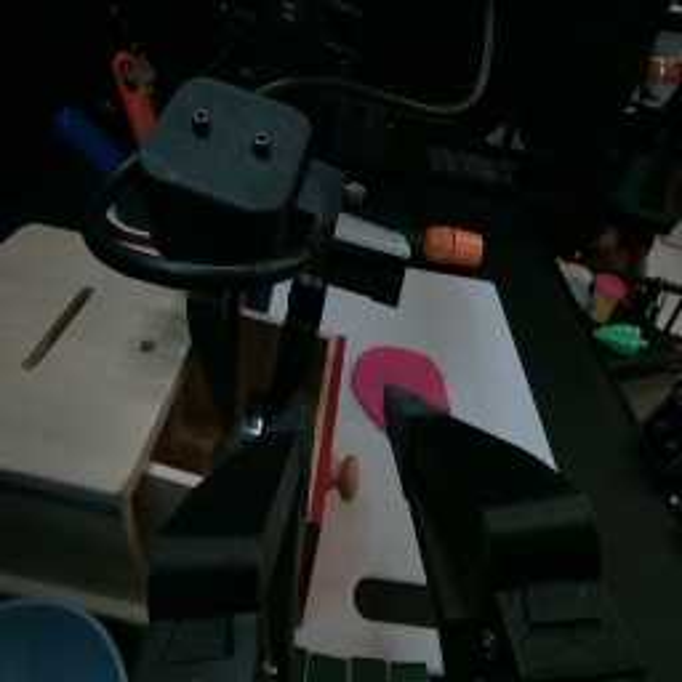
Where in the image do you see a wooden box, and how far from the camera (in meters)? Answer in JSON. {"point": [94, 347], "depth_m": 0.22}
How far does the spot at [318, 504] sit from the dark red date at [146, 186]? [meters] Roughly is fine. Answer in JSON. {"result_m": null}
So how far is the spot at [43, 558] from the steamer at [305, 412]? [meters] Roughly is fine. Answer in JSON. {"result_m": null}
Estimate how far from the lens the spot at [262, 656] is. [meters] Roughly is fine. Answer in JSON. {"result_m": 0.07}
